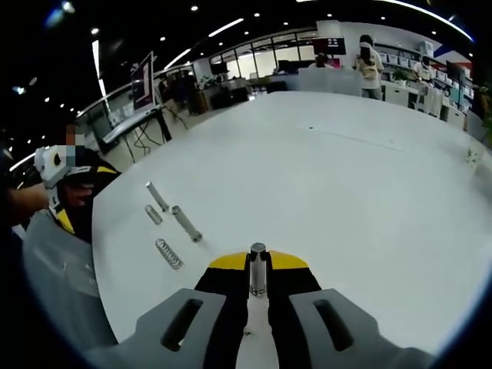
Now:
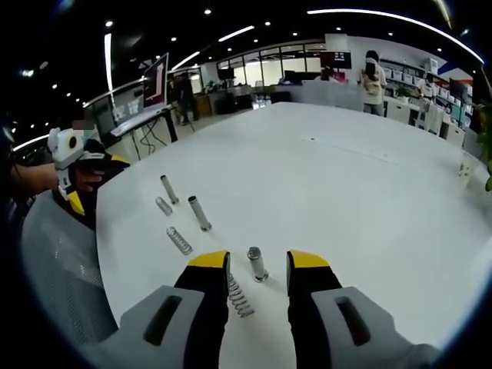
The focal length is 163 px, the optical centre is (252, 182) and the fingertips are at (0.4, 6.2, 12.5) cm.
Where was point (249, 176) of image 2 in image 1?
[244, 174]
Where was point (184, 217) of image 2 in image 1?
[174, 226]
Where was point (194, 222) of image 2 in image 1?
[184, 232]
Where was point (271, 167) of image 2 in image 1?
[269, 163]
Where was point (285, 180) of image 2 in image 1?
[284, 176]
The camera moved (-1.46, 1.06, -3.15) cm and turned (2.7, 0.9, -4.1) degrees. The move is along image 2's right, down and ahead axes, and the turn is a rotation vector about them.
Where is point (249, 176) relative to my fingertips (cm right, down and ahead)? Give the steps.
Same point in image 1: (244, 174)
Lens distortion: small
Without the rotation = (244, 174) rotated by (-2.7, -0.9, 4.1) degrees = (242, 181)
Shift in x = 242 - 249 = -7 px, too small to triangulate
Estimated depth: about 32.4 cm
Right of the camera = (x - centre x) * depth / focal length = (249 - 252) * 32.4 / 163 = -0.6 cm
Down from the camera = (y - centre y) * depth / focal length = (176 - 182) * 32.4 / 163 = -1.2 cm
From the fingertips = (right, down, depth) - fingertips = (-0.6, -1.2, 32.4) - (0.4, 6.2, 12.5) = (-1.0, -7.4, 19.9) cm
Between the fingers? no
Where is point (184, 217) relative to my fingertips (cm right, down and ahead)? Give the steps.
Same point in image 1: (174, 226)
Lens distortion: too large to triangulate
Estimated depth: about 25.0 cm
Right of the camera: about -11.3 cm
Down from the camera: about 5.8 cm
From the fingertips = (right, down, depth) - fingertips = (-11.3, 5.8, 25.0) - (0.4, 6.2, 12.5) = (-11.7, -0.4, 12.5) cm
Between the fingers? no
